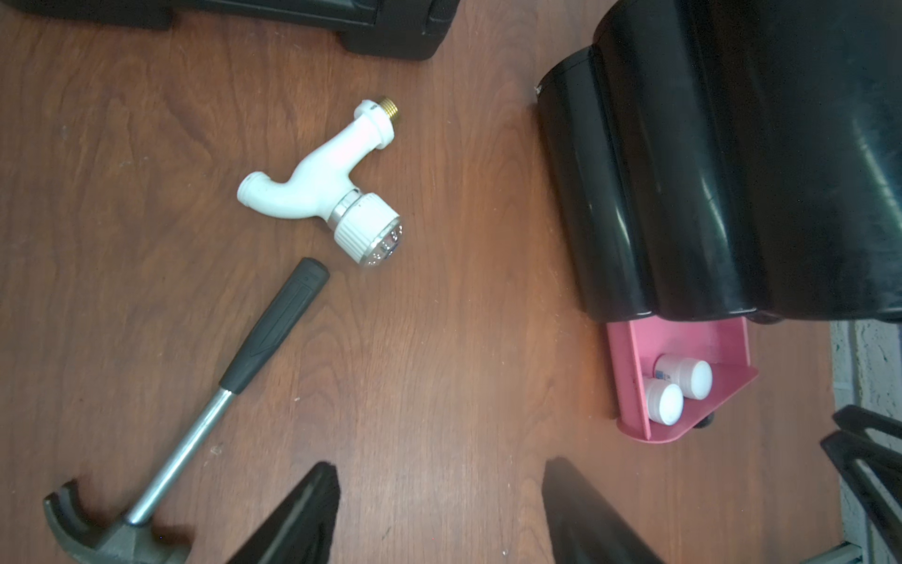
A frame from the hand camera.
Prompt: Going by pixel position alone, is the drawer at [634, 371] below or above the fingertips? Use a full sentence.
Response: In the camera image, the drawer at [634, 371] is above the fingertips.

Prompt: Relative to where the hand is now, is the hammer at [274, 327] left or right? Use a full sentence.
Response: The side of the gripper that the hammer at [274, 327] is on is the left.

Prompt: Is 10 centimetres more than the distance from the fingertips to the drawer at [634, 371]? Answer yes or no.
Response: no

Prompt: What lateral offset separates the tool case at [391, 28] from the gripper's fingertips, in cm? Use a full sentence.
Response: To line the gripper up with the tool case at [391, 28], it needs to move 3.3 centimetres left.

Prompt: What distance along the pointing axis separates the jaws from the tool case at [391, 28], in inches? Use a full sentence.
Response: The fingertips would draw level with the tool case at [391, 28] after a forward move of 7.1 inches.

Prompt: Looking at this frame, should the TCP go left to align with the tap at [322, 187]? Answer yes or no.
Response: yes

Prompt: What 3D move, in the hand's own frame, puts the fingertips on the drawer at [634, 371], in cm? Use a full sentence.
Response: Measured from the fingertips in gripper coordinates, the drawer at [634, 371] lies 15.6 centimetres right, 8.5 centimetres down and 14.0 centimetres forward.

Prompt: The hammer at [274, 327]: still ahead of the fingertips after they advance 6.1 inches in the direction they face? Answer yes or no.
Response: no

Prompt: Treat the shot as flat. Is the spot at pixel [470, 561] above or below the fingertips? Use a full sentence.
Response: In the shot, the spot at pixel [470, 561] is below the fingertips.

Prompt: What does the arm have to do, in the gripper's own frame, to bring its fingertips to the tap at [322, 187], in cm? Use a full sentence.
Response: In the gripper's own frame, the offset from the fingertips to the tap at [322, 187] is 7.0 centimetres left, 5.5 centimetres up and 12.3 centimetres forward.

